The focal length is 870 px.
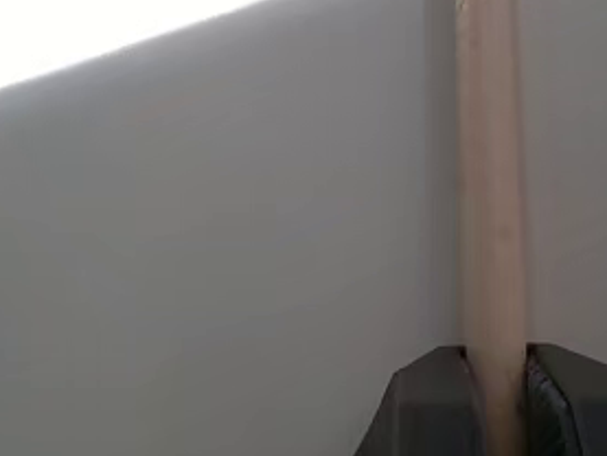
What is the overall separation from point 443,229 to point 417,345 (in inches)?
0.65

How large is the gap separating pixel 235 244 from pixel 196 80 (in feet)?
0.10

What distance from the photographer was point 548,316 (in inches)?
3.98

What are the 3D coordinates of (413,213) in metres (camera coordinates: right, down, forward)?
(0.014, -0.002, 0.112)

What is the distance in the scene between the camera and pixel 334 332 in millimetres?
106

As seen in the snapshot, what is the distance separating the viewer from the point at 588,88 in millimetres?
118

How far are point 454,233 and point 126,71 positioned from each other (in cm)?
5.9

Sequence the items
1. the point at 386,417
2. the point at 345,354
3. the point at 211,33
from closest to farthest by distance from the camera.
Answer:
the point at 386,417 < the point at 345,354 < the point at 211,33

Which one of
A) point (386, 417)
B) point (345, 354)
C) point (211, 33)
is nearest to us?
point (386, 417)

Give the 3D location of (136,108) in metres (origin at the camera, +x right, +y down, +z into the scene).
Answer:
(-0.024, -0.017, 0.133)

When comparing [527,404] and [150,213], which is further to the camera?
[150,213]

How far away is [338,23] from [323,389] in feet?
0.19

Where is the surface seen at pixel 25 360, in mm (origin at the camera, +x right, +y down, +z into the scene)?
(-35, 17, 115)

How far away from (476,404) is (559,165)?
0.155 ft

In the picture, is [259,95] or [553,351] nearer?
[553,351]

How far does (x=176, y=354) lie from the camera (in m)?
0.11

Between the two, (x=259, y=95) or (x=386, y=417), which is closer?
(x=386, y=417)

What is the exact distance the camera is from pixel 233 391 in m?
0.11

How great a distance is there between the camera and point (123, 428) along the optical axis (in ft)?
0.35

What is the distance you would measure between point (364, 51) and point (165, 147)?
3.2 centimetres

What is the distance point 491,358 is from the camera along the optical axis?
93 millimetres

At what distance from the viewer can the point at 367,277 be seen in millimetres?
109

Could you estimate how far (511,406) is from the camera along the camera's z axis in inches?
3.49
